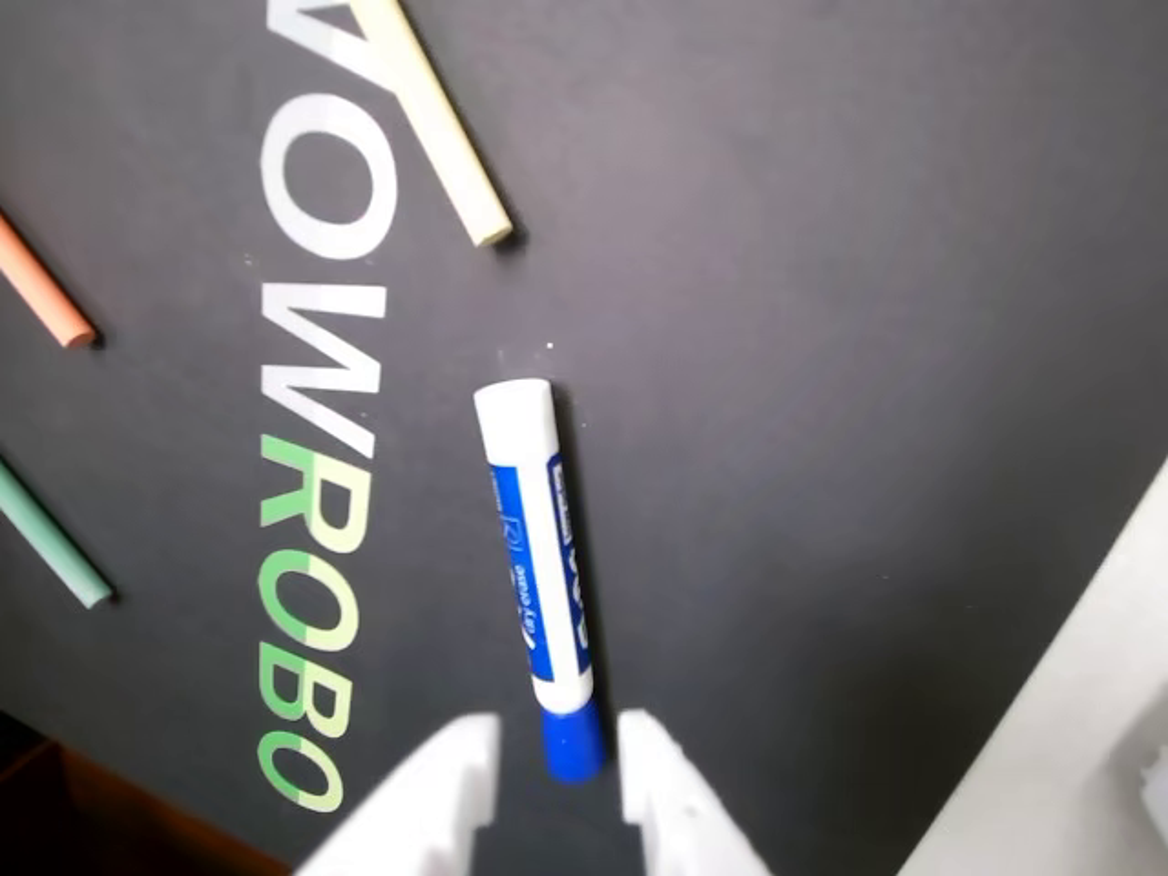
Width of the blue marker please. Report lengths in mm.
16 mm
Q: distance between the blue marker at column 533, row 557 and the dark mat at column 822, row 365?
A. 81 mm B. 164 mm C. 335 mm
A
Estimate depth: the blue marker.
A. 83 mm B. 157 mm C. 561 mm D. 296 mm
B
